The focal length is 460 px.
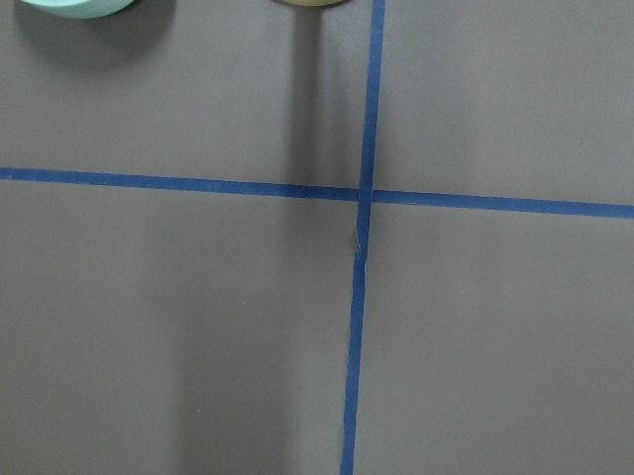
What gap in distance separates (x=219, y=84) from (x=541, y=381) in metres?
0.340

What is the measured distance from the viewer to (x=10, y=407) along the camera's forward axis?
0.362 m

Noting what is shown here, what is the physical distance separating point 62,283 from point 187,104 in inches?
6.86

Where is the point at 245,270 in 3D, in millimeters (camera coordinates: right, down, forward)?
(-57, 27, 360)

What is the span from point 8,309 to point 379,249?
300 millimetres

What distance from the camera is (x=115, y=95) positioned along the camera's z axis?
369 millimetres

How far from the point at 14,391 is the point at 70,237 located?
130 mm

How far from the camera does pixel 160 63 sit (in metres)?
0.368

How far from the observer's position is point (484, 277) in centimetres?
35.1

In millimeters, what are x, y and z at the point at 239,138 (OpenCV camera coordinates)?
(-63, -78, 363)

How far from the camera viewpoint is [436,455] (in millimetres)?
348

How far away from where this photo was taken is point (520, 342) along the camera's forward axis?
34.8cm

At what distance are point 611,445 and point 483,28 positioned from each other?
33.4cm

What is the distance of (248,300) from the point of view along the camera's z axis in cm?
35.9

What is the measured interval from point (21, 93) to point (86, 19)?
8.1 centimetres

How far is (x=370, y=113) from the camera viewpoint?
0.359 meters

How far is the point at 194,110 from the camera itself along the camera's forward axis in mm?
365

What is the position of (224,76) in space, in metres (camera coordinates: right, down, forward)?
(-0.075, -0.127, 0.365)
